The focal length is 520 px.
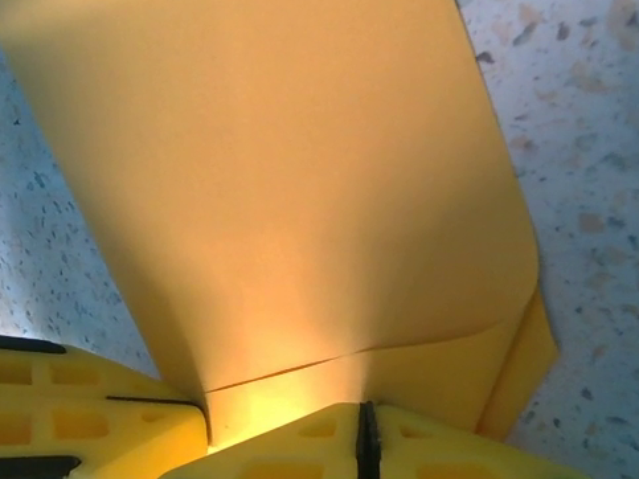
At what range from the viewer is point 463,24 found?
0.065m

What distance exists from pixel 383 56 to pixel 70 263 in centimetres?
11.0

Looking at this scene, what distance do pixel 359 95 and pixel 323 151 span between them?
0.037ft

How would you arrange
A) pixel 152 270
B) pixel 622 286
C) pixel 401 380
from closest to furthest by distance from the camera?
pixel 622 286 < pixel 401 380 < pixel 152 270

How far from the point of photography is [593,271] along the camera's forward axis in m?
0.063

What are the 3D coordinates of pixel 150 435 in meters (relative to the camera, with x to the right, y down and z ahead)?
(-0.034, 0.039, 0.106)

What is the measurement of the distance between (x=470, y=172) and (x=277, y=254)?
0.134 feet

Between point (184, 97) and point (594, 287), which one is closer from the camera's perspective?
point (594, 287)

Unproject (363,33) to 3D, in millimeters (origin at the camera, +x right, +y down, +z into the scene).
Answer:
(6, -29, 74)

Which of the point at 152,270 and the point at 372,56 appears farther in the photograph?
the point at 152,270

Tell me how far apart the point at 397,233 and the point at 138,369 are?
0.301ft

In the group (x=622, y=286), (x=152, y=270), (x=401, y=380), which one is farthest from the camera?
(x=152, y=270)

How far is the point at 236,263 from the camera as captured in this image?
0.104 metres

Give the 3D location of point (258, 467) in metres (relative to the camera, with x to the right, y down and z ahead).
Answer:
(-0.008, 0.031, 0.070)

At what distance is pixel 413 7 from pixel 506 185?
0.027 meters

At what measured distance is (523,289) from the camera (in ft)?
0.227

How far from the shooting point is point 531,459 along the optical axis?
66 millimetres

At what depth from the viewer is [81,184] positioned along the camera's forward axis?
0.131m

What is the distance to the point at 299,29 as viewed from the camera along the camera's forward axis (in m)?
0.080

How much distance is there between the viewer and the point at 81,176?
13.0 centimetres

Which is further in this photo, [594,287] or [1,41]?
[1,41]

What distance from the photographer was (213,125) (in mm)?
97

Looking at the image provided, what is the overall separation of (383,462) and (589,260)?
3.8 cm
